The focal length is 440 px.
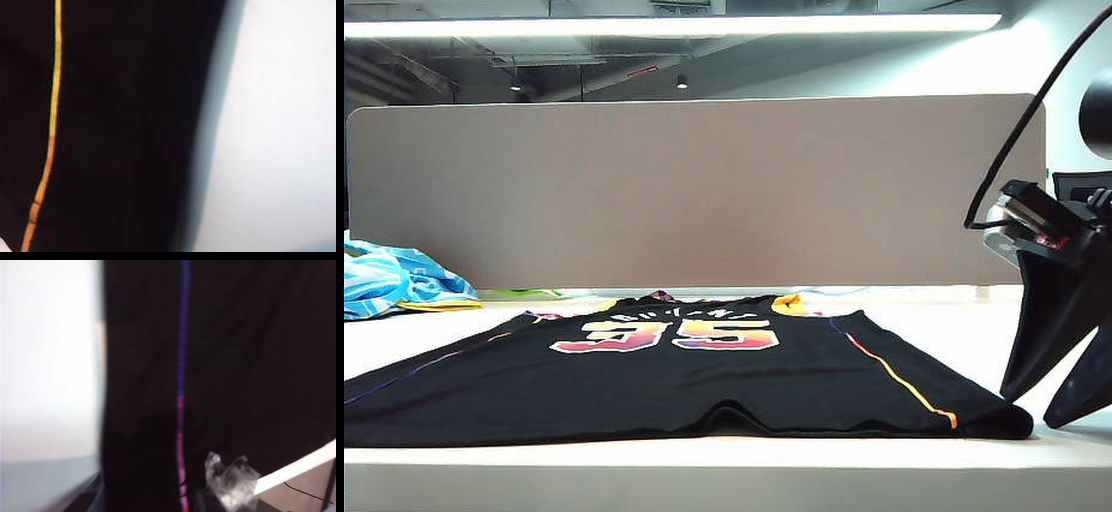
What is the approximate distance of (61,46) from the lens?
11.5 cm

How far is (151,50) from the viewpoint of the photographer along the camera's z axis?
99 millimetres

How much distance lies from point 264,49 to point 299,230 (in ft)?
0.125

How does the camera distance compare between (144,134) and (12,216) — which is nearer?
(144,134)

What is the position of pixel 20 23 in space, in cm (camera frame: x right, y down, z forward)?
(-3.9, -2.7, 12.4)

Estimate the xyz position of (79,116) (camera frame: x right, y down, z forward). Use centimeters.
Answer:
(-2.2, -0.2, 11.6)

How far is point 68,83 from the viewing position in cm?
11.6

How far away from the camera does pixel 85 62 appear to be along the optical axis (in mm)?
111

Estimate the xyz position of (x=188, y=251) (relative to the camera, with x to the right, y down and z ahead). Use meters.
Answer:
(0.005, 0.031, 0.108)

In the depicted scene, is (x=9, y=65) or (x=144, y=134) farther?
(x=9, y=65)

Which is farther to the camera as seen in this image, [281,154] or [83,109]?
[83,109]

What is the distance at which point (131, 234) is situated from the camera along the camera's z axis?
109 millimetres

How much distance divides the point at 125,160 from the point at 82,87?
0.022 meters

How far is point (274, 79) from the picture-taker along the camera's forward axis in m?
0.088

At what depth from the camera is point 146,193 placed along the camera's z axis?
10.6cm

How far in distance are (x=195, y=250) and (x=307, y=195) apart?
0.032 metres

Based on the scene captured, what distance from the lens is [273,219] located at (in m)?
0.094

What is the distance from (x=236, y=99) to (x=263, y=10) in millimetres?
19

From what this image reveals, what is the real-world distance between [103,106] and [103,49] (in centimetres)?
1.4

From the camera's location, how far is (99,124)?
11.1 centimetres

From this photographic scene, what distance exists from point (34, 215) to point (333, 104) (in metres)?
0.087
